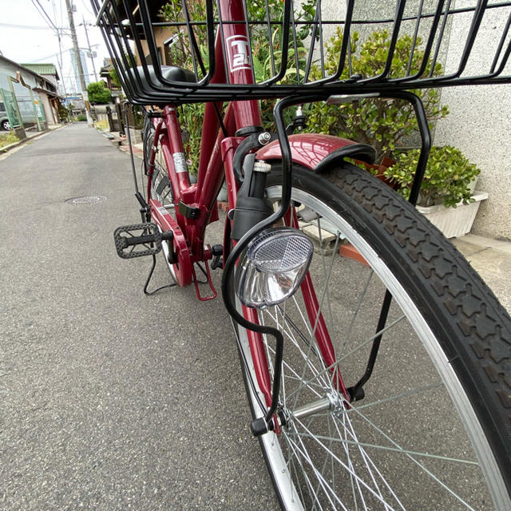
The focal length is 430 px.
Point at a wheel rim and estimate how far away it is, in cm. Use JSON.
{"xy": [160, 196], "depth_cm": 154.0}
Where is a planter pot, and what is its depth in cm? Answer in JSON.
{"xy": [454, 215], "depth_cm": 158.0}
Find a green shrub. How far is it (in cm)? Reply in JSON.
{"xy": [374, 111], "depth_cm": 146.2}
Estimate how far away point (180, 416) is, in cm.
102.9
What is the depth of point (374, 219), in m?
0.633
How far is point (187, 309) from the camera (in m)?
1.387
